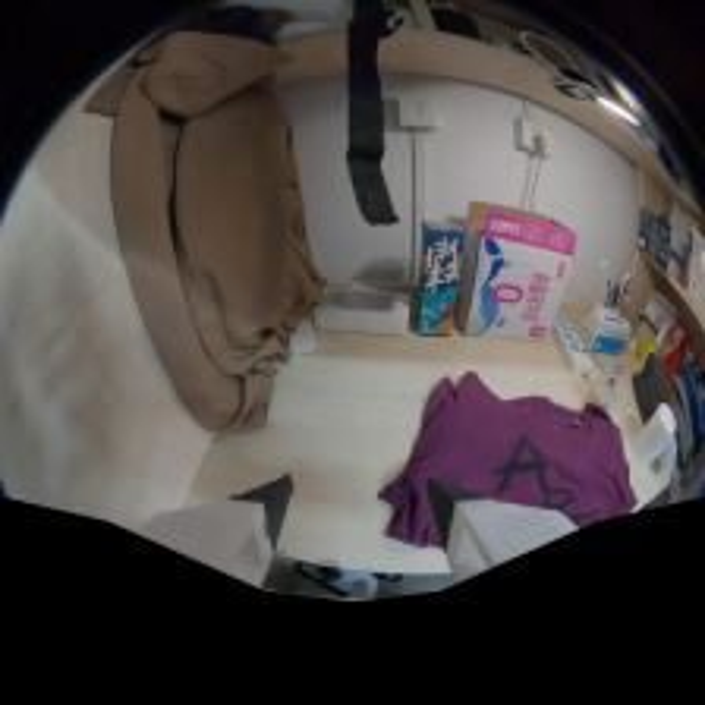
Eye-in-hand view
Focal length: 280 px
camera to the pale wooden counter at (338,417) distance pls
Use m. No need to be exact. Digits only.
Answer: 0.43
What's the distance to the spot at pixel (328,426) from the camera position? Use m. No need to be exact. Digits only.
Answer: 0.41
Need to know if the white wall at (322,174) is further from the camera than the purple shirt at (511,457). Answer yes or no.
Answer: yes
